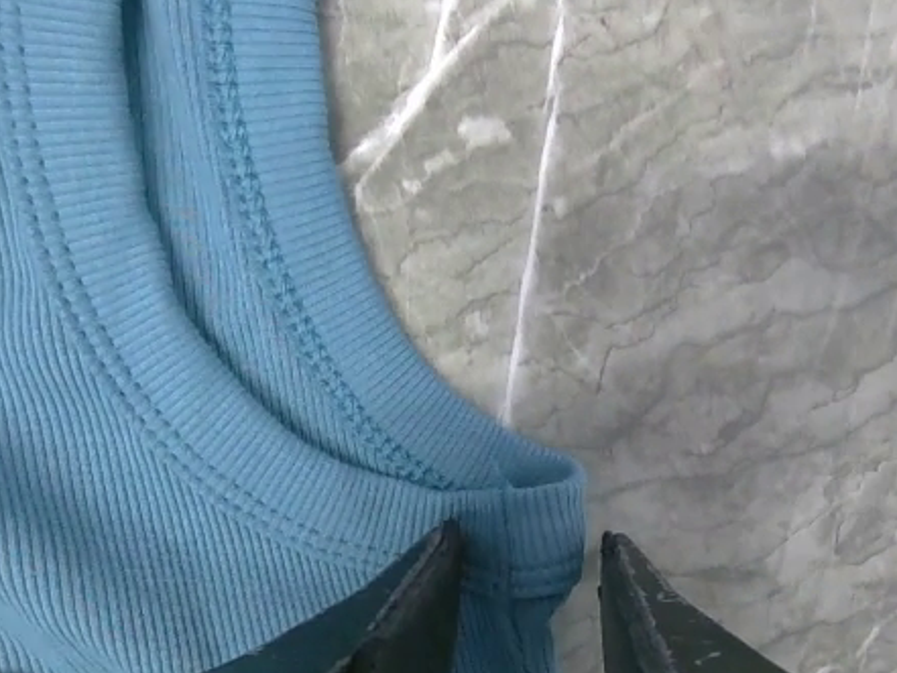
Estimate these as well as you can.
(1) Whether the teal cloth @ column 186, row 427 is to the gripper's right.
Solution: No.
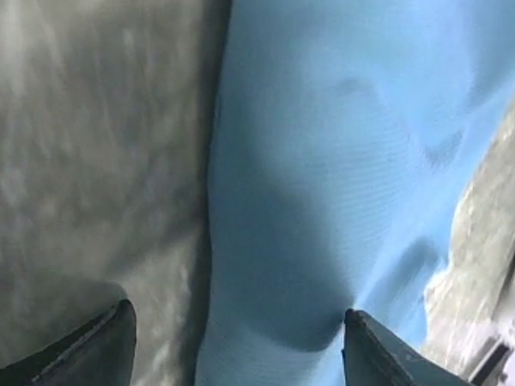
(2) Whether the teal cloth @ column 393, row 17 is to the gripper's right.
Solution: Yes.
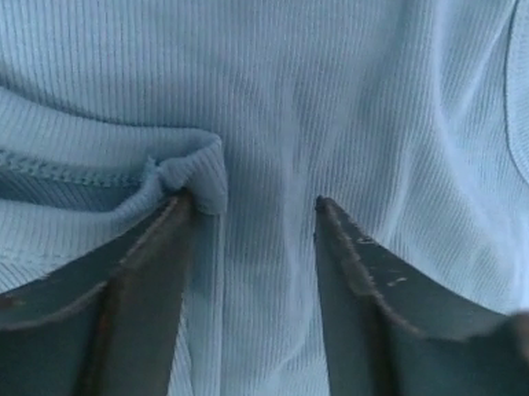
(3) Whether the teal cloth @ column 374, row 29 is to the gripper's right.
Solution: Yes.
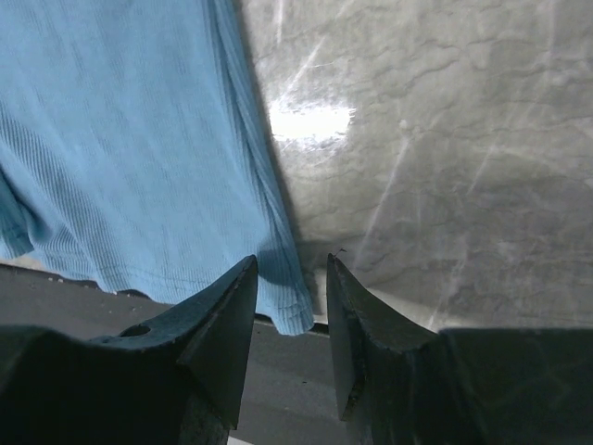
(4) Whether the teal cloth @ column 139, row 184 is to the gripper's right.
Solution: No.
